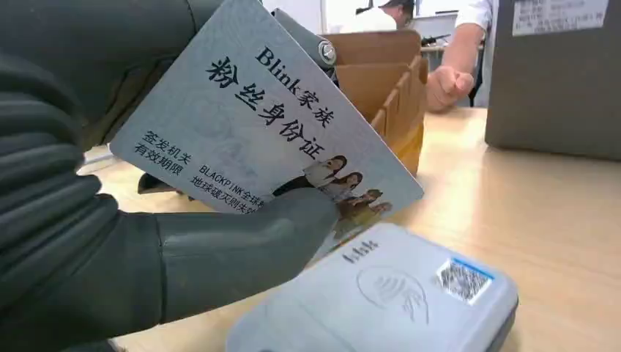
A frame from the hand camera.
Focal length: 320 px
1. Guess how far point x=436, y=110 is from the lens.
0.566m
